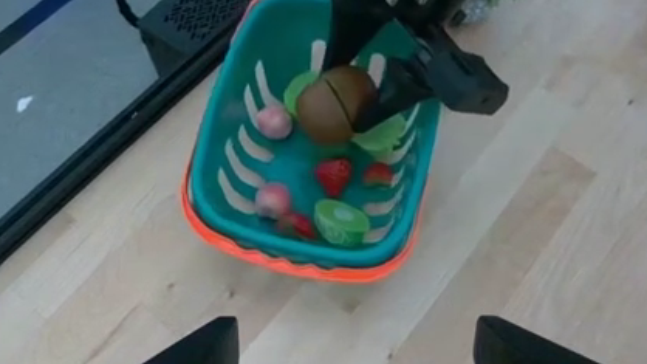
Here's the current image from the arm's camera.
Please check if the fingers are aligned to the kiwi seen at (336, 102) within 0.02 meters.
no
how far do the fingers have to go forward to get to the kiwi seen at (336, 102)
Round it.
Along the gripper's pointing direction, the kiwi seen at (336, 102) lies ahead of the fingertips by 12 inches.
